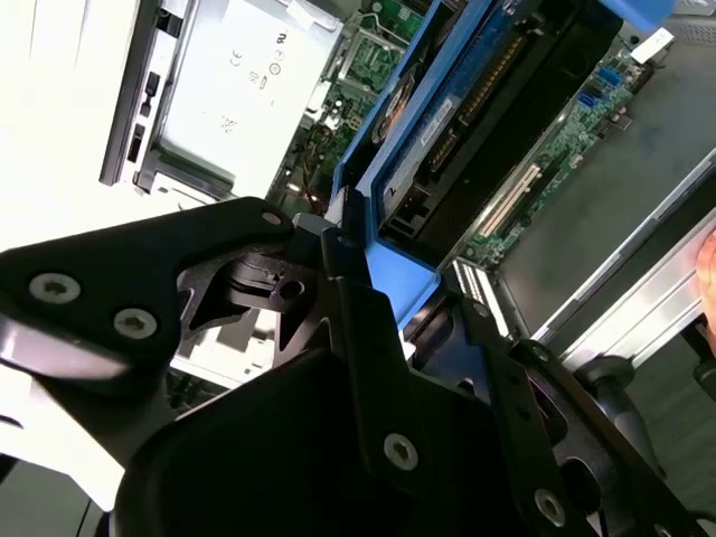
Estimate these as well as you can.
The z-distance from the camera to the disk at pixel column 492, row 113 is 4.8 in.
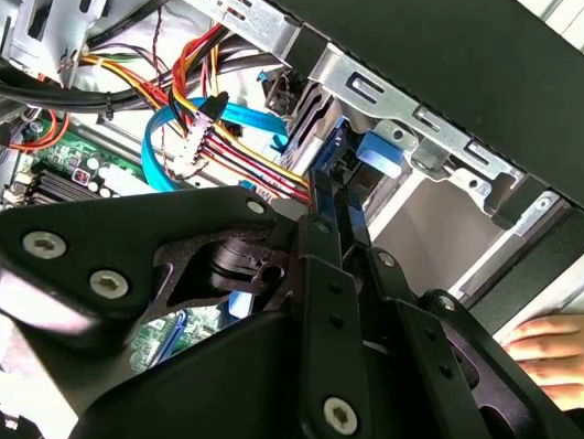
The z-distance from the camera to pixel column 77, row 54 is 9.2 in.
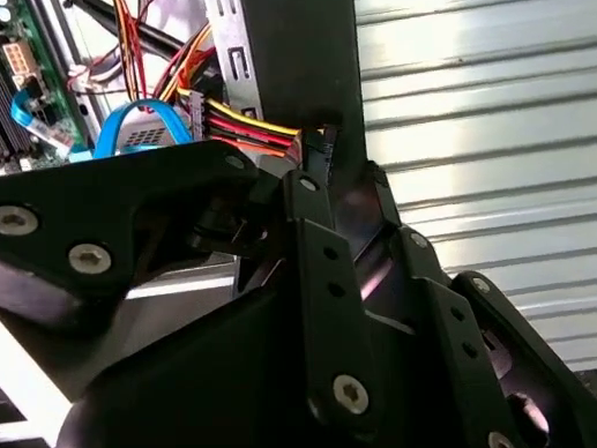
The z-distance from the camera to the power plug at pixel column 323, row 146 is 6.1 in.
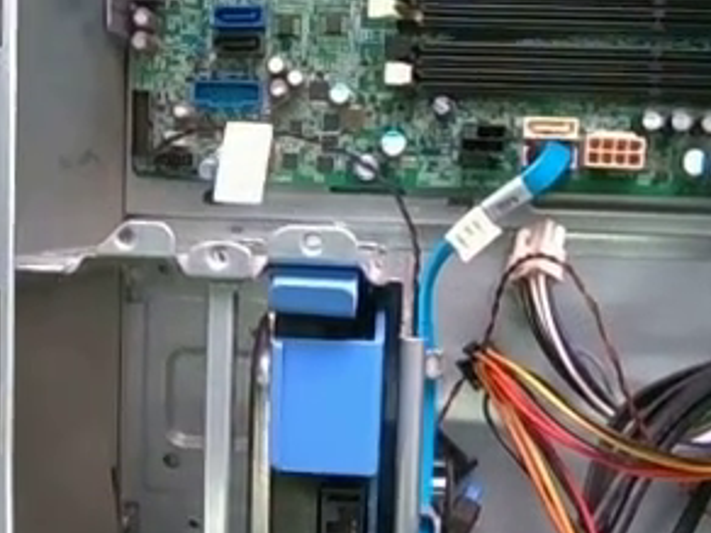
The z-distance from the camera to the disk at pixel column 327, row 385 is 7.3 in.
